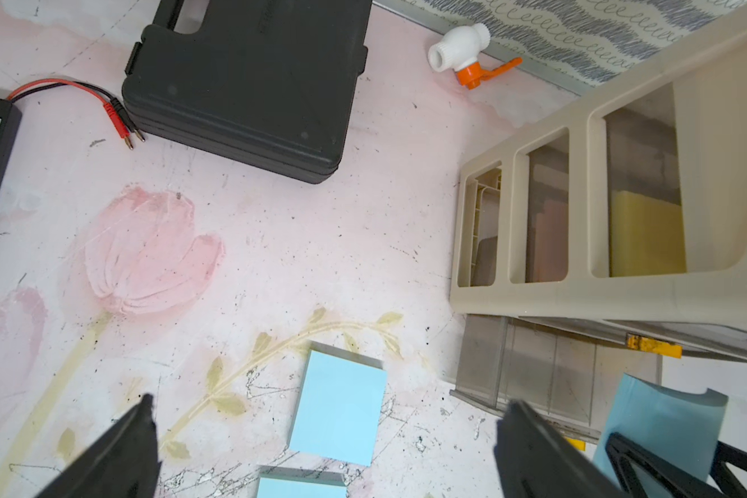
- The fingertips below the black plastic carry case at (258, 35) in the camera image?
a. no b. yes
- b
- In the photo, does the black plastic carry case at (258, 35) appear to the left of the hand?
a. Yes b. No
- a
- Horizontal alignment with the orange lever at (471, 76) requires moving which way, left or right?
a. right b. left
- a
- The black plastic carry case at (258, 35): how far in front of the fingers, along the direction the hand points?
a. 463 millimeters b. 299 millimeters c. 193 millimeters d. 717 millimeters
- b
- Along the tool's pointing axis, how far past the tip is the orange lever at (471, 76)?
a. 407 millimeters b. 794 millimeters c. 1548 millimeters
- a
